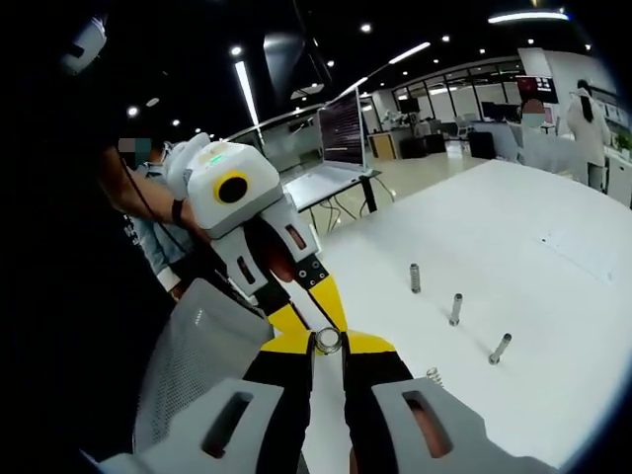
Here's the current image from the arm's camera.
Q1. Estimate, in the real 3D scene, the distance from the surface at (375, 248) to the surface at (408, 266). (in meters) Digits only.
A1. 0.108

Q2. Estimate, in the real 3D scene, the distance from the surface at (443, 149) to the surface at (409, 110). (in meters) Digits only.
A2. 1.284

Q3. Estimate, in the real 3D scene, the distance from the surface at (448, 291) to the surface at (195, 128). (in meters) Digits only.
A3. 5.756

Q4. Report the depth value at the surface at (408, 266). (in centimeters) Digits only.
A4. 39.1

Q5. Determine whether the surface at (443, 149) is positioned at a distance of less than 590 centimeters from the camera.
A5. Yes

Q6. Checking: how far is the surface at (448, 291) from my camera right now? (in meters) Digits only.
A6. 0.297

